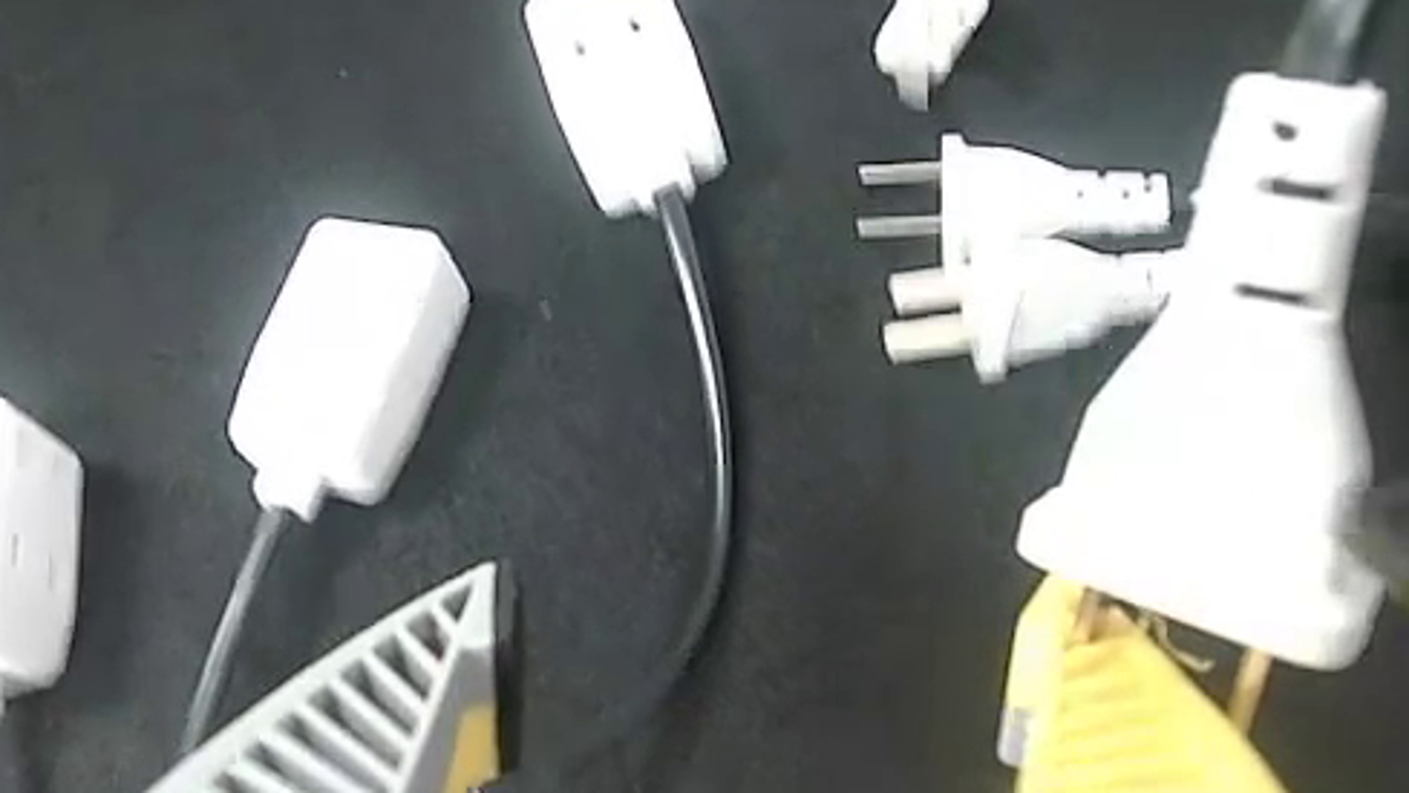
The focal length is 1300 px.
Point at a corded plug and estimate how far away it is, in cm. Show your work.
Pixel: (1030, 301)
Endpoints: (1014, 243), (1044, 357)
Size in the image = √((1044 − 1014)² + (357 − 243)²) = 118 px
Real size ≈ 2.2 cm
Distance from the camera = focal length × real size ÷ size in the image = 1300 × 2.2 ÷ 118 = 24.2 cm
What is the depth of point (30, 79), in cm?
38.4
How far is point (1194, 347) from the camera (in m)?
0.10
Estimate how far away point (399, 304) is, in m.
0.27
